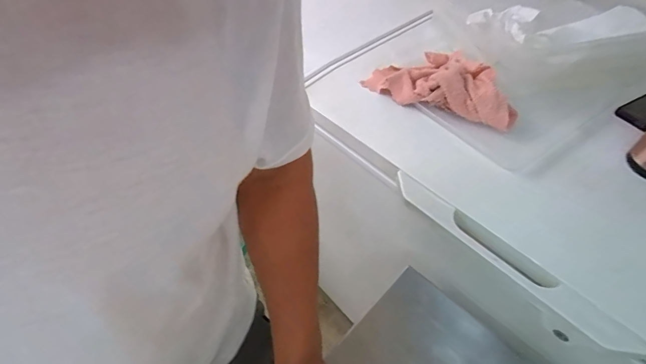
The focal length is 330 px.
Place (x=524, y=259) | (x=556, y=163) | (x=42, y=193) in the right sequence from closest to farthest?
(x=42, y=193) < (x=524, y=259) < (x=556, y=163)

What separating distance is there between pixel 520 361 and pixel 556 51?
1.426ft

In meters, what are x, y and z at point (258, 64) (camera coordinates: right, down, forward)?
(-0.039, -0.071, 0.202)

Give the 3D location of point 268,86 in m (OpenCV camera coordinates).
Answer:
(-0.035, -0.061, 0.215)

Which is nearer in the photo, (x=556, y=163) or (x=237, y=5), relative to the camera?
(x=237, y=5)

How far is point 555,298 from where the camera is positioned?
0.361 metres

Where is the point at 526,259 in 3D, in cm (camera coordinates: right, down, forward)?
(23.7, 9.0, 39.0)

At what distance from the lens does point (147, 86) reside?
0.155 meters

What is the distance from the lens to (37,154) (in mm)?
133

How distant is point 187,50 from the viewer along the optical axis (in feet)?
0.538

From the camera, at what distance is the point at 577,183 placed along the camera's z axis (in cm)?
44.7

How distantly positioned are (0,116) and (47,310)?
0.109 metres

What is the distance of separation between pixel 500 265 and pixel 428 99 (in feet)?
0.872

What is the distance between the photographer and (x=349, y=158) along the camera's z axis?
0.574 m

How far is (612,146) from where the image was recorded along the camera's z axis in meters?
0.480

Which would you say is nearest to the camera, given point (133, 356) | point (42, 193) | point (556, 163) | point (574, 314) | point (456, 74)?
point (42, 193)

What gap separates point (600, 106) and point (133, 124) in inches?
26.25

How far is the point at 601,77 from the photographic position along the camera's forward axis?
553 millimetres

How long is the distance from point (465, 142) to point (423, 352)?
0.300 metres

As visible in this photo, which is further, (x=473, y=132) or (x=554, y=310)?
(x=473, y=132)

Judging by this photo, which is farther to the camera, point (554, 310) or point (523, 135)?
point (523, 135)

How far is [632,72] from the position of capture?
1.754ft

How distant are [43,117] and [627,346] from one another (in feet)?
1.607
